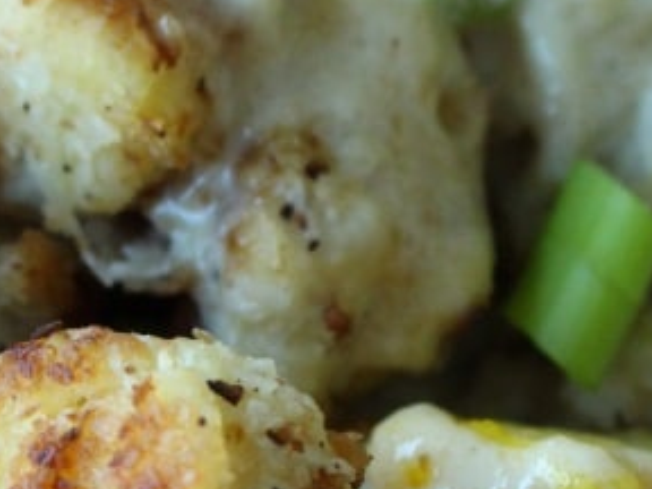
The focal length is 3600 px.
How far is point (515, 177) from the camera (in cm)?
32.0
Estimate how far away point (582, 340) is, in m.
0.304
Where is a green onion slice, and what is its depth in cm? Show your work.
Location: (589, 272)
Edge pixels: (562, 372), (619, 177)
Size in the image = sqrt((619 - 562)^2 + (372 - 177)^2) = 203 px
Real size ≈ 1.7 cm
Depth = focal length * real size / size in the image = 3600 * 1.7 / 203 = 30.1 cm
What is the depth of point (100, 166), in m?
0.293
